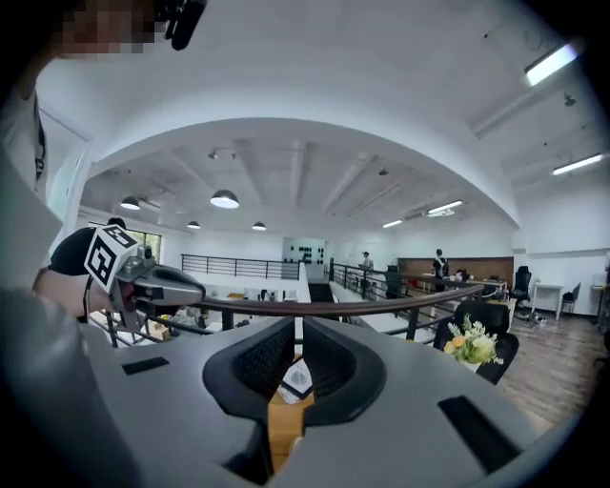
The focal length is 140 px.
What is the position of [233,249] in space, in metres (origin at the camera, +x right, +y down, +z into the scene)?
(-2.987, 0.218, 5.750)

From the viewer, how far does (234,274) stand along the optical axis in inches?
220.69

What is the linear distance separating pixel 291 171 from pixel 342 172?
139.3 cm

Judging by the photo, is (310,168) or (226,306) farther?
(310,168)

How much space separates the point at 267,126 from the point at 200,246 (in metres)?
6.43

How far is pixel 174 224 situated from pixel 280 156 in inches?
207.56

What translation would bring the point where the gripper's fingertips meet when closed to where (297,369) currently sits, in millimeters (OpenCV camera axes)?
(-17, 454, 370)

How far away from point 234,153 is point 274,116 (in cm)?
261.8

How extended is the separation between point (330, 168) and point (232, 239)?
473.0 cm

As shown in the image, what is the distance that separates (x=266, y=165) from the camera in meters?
3.44

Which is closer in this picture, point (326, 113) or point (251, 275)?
point (326, 113)

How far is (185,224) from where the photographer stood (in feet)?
16.98

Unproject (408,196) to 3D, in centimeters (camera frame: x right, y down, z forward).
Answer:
(346.5, -156.8, 405.6)

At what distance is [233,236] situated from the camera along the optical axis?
577.3cm

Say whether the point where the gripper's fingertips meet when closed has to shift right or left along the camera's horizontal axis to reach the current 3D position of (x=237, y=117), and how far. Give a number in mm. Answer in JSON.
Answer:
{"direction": "left", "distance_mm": 443}

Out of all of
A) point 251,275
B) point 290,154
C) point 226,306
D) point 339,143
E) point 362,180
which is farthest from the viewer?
point 251,275

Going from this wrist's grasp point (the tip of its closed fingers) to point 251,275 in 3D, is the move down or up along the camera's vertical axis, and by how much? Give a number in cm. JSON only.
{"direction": "down", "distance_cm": 126.9}

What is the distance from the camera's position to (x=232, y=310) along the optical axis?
736 millimetres

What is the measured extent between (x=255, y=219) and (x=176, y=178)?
322.9cm

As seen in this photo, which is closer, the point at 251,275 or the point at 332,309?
the point at 332,309

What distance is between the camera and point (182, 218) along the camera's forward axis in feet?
16.75

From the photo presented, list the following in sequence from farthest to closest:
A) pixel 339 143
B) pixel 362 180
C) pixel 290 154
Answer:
pixel 362 180 > pixel 290 154 > pixel 339 143

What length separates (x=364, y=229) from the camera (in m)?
6.31

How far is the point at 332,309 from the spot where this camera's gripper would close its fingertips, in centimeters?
77.9

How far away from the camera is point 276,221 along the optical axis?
19.353 feet

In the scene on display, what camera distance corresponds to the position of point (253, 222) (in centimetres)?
573.0

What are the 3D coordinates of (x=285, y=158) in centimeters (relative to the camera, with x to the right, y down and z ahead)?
(-44.5, -208.0, 320.5)
